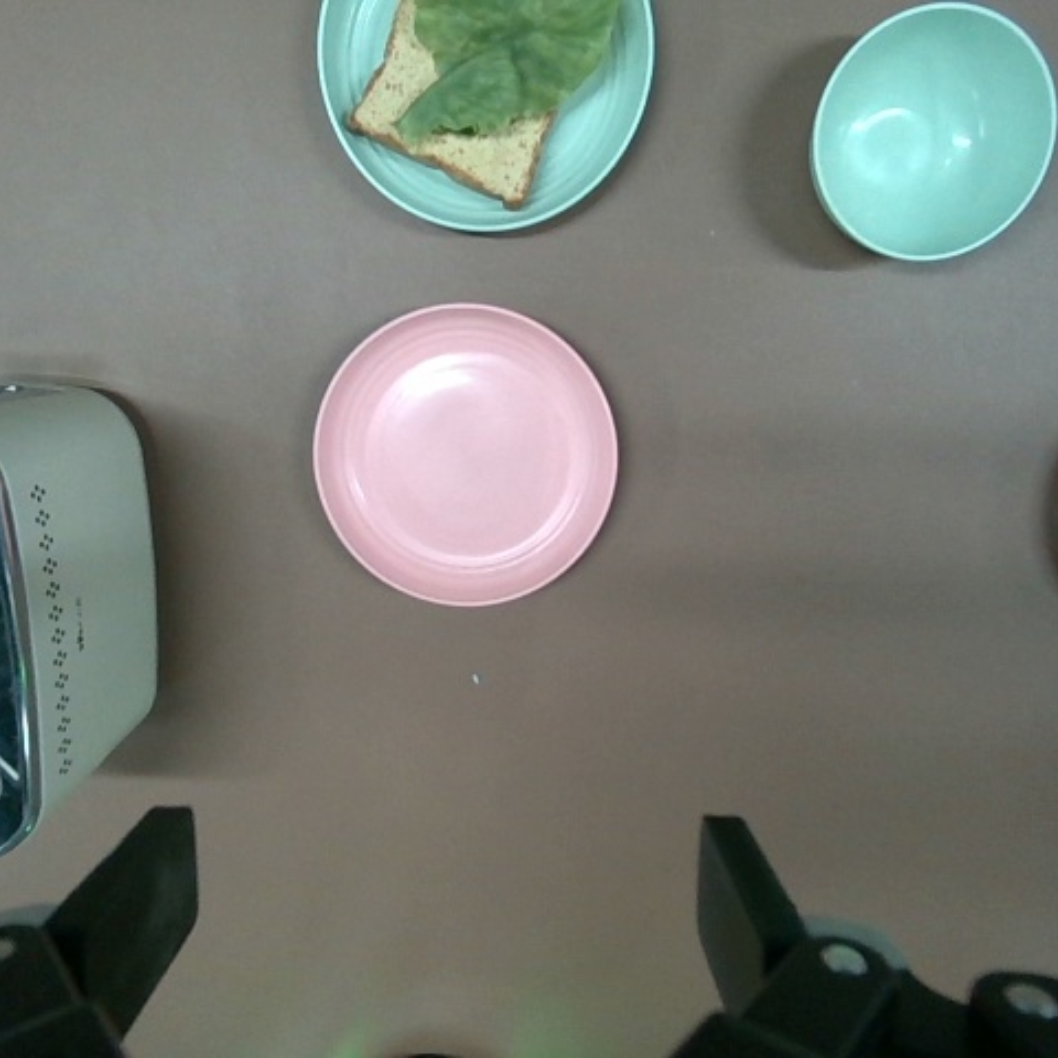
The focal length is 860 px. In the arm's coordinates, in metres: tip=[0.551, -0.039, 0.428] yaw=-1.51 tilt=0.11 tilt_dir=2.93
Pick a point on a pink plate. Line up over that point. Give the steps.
Pink plate: at (463, 430)
Where the gripper would land: (506, 507)
Gap right in the picture ≈ -0.027 m
Gap up in the picture ≈ 0.053 m
Picture right, in the arm's axes = (cos(yaw), sin(yaw)) = (cos(-1.51), sin(-1.51)) = (0.061, -0.998)
Picture up, in the arm's axes = (-sin(yaw), cos(yaw)) = (0.998, 0.061)
Move = gap right * picture right + gap up * picture up = -0.027 * (0.061, -0.998) + 0.053 * (0.998, 0.061) = (0.051, 0.030) m
New position = tip + move = (0.551, -0.039) + (0.051, 0.030) = (0.602, -0.009) m
Length of the move = sqrt(0.051^2 + 0.030^2) = 0.059 m
Lined up to begin with (within 0.02 m)? 0.059 >= 0.02, so no
